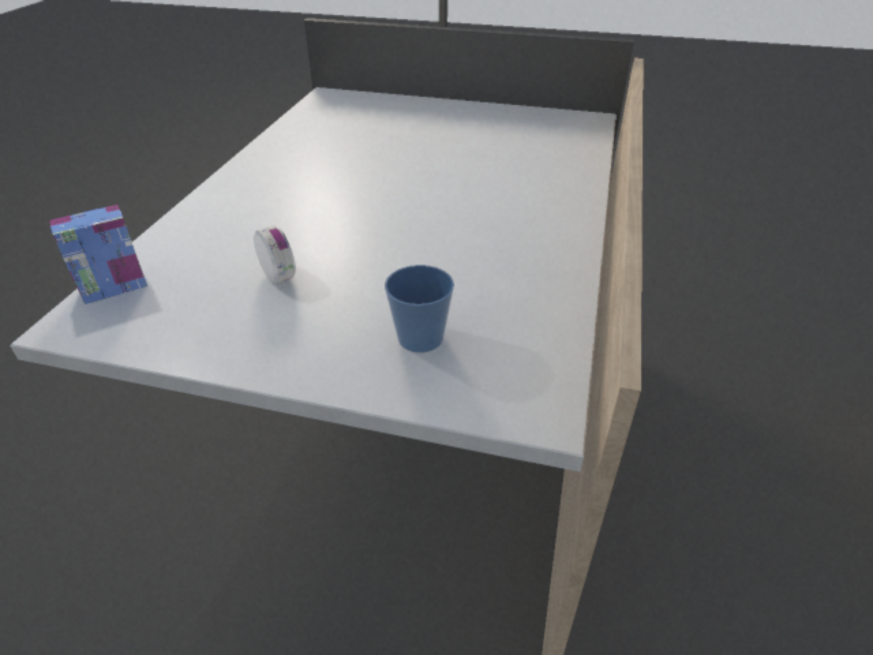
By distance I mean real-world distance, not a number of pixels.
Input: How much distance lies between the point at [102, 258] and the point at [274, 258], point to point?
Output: 0.25 meters
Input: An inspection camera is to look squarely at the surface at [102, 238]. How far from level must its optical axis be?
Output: 0 deg
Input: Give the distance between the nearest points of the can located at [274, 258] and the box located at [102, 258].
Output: 0.17 meters
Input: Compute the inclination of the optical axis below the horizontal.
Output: 40 deg
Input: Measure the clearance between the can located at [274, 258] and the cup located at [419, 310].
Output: 0.19 meters
